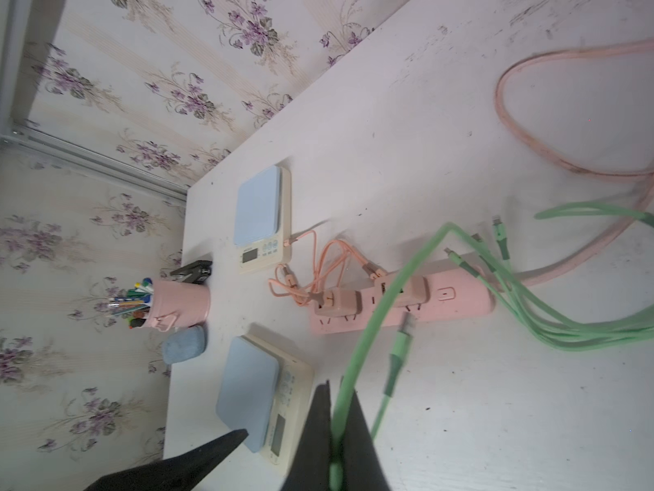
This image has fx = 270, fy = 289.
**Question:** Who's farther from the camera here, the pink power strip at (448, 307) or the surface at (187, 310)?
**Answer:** the surface at (187, 310)

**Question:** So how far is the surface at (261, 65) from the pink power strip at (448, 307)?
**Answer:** 53.5cm

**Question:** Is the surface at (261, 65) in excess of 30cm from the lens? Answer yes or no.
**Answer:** yes

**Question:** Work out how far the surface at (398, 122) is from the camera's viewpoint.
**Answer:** 39.3cm

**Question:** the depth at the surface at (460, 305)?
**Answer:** 27.2cm

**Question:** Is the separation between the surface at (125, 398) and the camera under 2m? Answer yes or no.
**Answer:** yes

